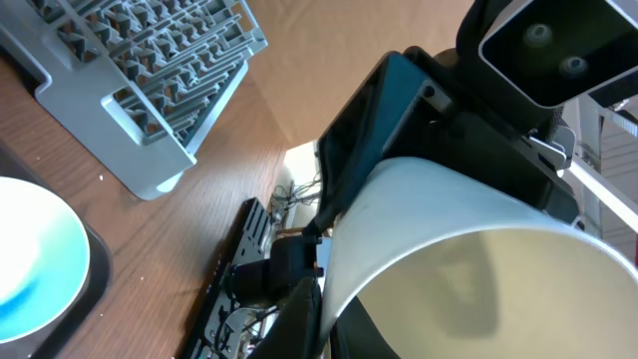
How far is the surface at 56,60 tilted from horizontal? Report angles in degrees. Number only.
81
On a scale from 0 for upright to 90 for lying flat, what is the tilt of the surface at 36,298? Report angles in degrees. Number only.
24
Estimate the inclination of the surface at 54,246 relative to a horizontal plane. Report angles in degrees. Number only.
71
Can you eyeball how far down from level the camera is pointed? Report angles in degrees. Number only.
17
